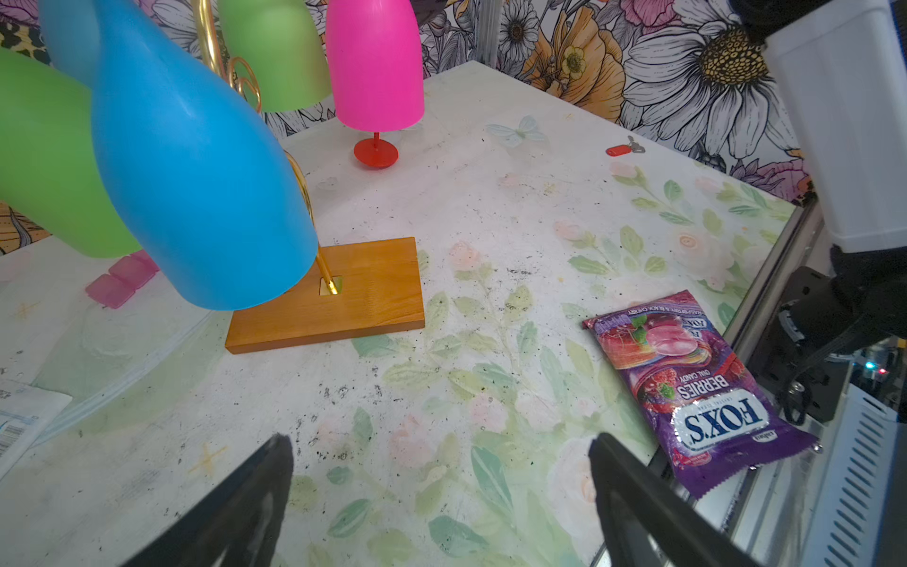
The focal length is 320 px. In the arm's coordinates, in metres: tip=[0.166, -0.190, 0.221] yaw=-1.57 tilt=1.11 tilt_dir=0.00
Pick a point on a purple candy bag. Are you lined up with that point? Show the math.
Purple candy bag: pixel (697, 388)
Going straight down, the gripper lands at: (445, 503)
Error right in the image ≈ 0.240 m
Error up in the image ≈ 0.082 m
Image right, in the arm's axes = (cos(yaw), sin(yaw)) = (cos(-1.57), sin(-1.57)) = (0.001, -1.000)
Image up, in the arm's axes = (-sin(yaw), cos(yaw)) = (1.000, 0.001)
Move = error right × image right + error up × image up = 0.240 × (0.001, -1.000) + 0.082 × (1.000, 0.001) = (0.082, -0.240) m
Goal = tip + move = (0.166, -0.190) + (0.082, -0.240) = (0.248, -0.430) m
Distance to move = √(0.082² + (-0.240)²) = 0.254 m
Lined up (within 0.02 m)? 0.254 ≥ 0.02, so no
